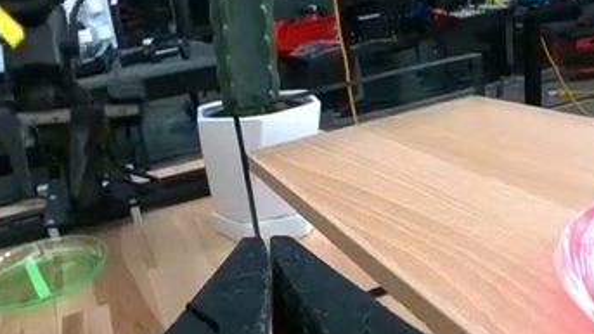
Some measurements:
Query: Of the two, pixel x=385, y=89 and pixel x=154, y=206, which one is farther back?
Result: pixel x=385, y=89
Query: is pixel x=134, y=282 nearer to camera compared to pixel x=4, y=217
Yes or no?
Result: yes
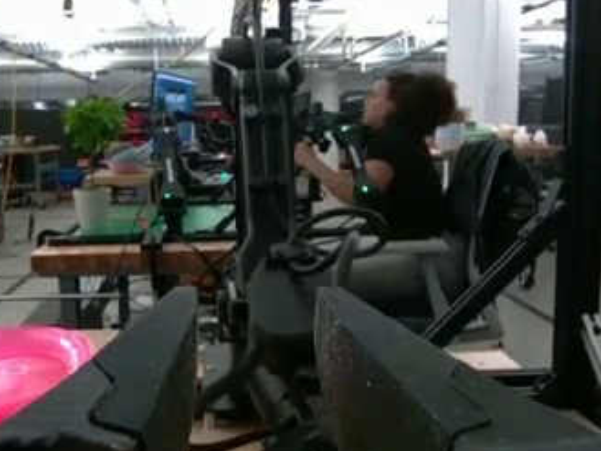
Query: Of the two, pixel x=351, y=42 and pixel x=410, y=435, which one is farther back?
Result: pixel x=351, y=42
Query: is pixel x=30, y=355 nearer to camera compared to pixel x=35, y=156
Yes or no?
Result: yes
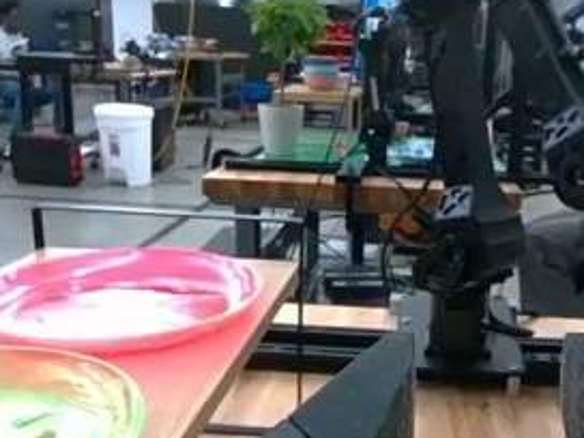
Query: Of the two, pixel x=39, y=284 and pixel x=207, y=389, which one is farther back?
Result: pixel x=39, y=284
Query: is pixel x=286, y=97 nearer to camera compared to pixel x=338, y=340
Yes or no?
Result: no
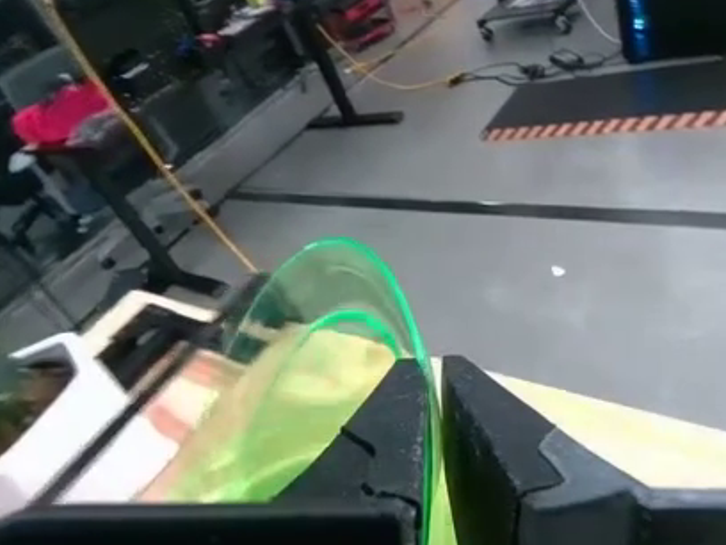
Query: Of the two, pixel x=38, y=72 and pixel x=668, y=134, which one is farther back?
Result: pixel x=38, y=72
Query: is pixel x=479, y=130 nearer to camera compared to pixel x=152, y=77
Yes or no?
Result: no
